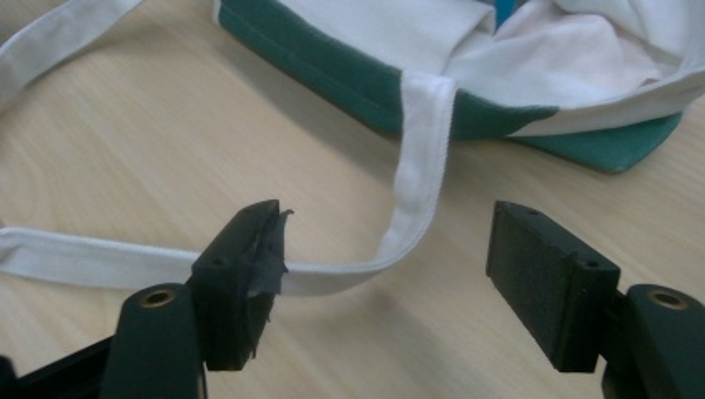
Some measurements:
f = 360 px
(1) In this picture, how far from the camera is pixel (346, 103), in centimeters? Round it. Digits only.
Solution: 19
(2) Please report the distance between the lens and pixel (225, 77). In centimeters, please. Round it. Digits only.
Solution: 23
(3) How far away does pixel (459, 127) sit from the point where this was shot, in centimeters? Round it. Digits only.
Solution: 17
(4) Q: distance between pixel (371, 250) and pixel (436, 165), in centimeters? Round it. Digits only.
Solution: 5
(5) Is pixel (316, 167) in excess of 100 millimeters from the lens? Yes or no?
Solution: yes
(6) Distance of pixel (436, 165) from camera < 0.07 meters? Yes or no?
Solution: no
